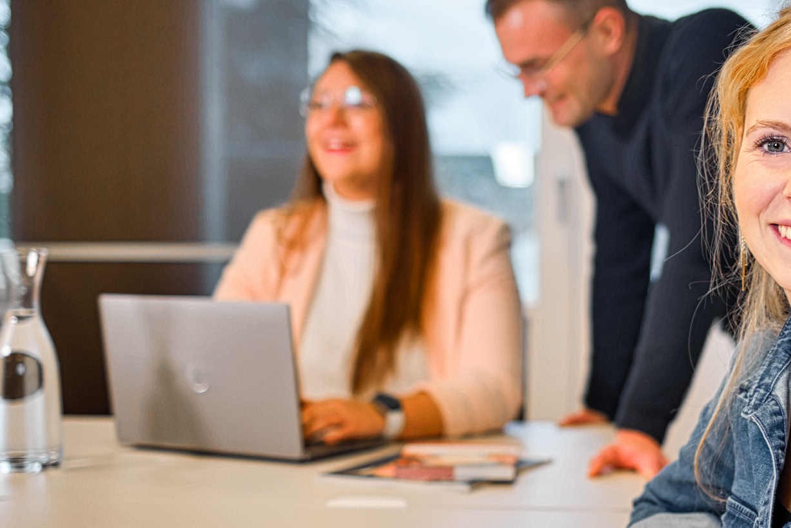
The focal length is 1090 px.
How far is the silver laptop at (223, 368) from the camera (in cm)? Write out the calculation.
Edge pixels: (112, 418), (385, 441)
True size ≈ 36.0 cm
Size in the image = √((385 - 112)² + (441 - 418)²) = 274 px
Distance = focal length · true size / size in the image = 1090 · 36.0 / 274 = 143.2 cm
